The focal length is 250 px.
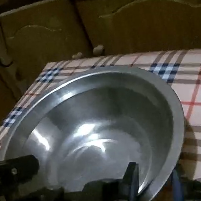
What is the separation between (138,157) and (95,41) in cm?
46.6

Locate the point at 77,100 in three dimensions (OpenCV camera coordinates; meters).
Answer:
(-0.021, 0.000, 0.231)

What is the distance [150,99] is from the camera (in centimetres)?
18.9

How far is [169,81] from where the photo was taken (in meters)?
0.293

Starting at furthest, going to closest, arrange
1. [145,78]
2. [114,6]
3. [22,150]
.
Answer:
[114,6], [22,150], [145,78]

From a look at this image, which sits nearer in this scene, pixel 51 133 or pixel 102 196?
pixel 102 196

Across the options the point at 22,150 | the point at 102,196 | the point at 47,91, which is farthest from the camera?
the point at 47,91

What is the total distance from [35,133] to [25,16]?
52.4 cm

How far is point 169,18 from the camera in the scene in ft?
1.525

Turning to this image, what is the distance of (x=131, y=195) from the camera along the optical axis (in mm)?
98

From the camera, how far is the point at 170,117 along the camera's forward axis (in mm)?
161

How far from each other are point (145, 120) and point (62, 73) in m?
0.248

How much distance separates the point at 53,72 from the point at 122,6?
8.17 inches

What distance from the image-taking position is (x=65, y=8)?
0.565 m

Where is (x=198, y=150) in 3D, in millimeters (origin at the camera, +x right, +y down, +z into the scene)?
(86, 44, 209)

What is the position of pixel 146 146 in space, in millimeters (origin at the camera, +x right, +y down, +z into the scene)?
(34, 34, 184)

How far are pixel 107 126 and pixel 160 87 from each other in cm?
6.2

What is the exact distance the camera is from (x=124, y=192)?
3.78 inches

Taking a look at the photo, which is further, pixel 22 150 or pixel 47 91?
pixel 47 91

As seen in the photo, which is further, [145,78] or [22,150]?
[22,150]

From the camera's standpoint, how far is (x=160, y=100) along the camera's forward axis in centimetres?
17.9

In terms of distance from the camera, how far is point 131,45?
1.835 feet

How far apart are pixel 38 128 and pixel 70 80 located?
0.053m
